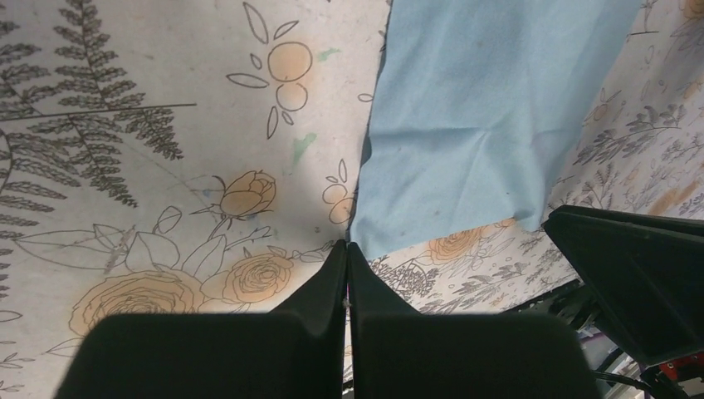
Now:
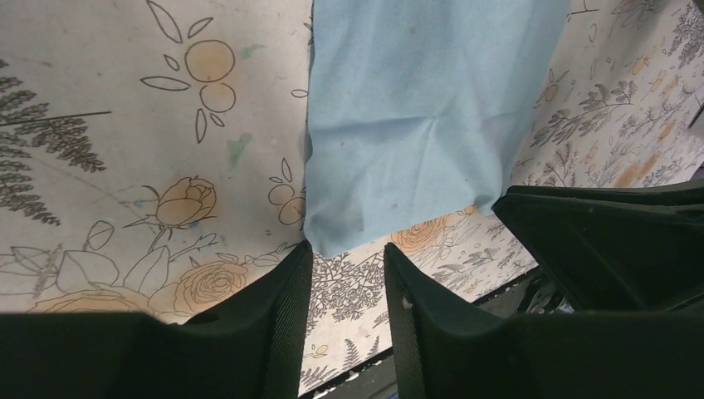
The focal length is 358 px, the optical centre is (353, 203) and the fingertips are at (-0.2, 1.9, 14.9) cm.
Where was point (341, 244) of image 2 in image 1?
[382, 246]
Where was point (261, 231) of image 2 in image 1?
[311, 228]
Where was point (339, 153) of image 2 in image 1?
[395, 158]
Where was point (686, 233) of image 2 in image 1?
out of view
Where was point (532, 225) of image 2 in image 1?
[582, 246]
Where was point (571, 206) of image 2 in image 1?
[626, 231]
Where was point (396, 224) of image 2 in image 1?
[435, 232]
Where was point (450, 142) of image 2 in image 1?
[498, 155]
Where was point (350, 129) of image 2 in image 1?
[407, 135]
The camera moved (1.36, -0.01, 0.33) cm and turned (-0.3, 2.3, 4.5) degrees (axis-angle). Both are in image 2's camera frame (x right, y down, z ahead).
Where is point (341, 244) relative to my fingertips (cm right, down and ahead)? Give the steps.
Match in image 1: (382, 246)
Lens distortion: small
Without the rotation = (382, 246) rotated by (0.3, -2.3, -4.5) degrees = (371, 242)
Parallax in x = 371 - 341 = 30 px
Pixels from centre = 371 - 353 = 18 px
Depth = (focal length · move right - pixels from centre · move ahead) / parallax = (358 · 1.36 - 18 · 0.33) / 30 = (486.88 - 5.94) / 30 = 480.94 / 30 = 16.0 cm
Right of the camera = (x - centre x) · depth / focal length = (341 - 353) · 16.0 / 358 = -0.5 cm
Down from the camera = (y - centre y) · depth / focal length = (244 - 203) · 16.0 / 358 = 1.8 cm
From the fingertips = (right, down, depth) - fingertips = (-0.5, 1.8, 16.0) - (-0.2, 1.9, 14.9) = (-0.3, -0.1, 1.1) cm
Would the fingertips close on that exact spot? maybe
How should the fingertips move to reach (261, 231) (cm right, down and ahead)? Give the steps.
Match in image 1: (311, 228)
Lens distortion: small
Without the rotation = (311, 228) rotated by (0.3, -2.3, -4.5) degrees = (298, 230)
Parallax in x = 298 - 261 = 37 px
Pixels from centre = 298 - 353 = -55 px
Depth = (focal length · move right - pixels from centre · move ahead) / parallax = (358 · 1.36 - (-55) · 0.33) / 37 = (486.88 - (-18.15)) / 37 = 505.03 / 37 = 13.6 cm
Right of the camera = (x - centre x) · depth / focal length = (261 - 353) · 13.6 / 358 = -3.5 cm
Down from the camera = (y - centre y) · depth / focal length = (231 - 203) · 13.6 / 358 = 1.1 cm
From the fingertips = (right, down, depth) - fingertips = (-3.5, 1.1, 13.6) - (-0.2, 1.9, 14.9) = (-3.3, -0.8, -1.3) cm
Would the fingertips close on that exact spot? maybe
